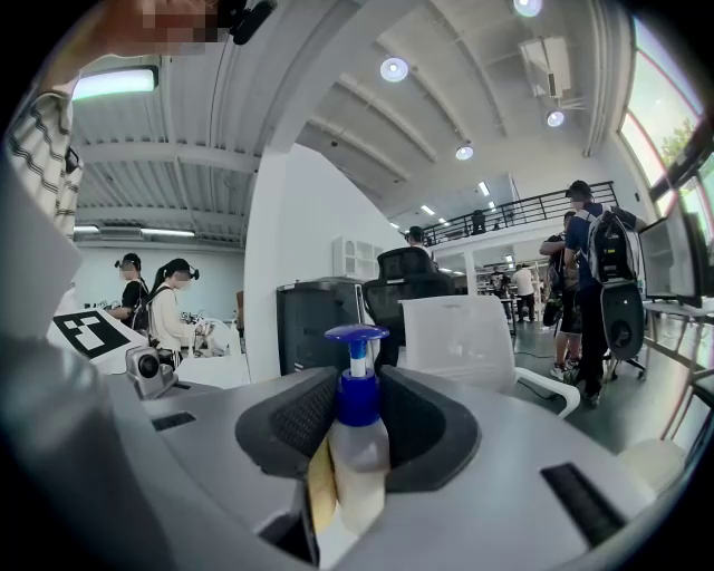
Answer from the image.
Measured from the camera, pixel (453,329) is 62 centimeters away.
The estimated depth of pixel (312,226) from the camera is 235 centimeters.
The photo places pixel (231,315) at a depth of 330 centimeters.
By my estimate, pixel (273,386) is 7 centimeters from the camera.
Pixel (468,346) lies at roughly 58 centimeters from the camera.
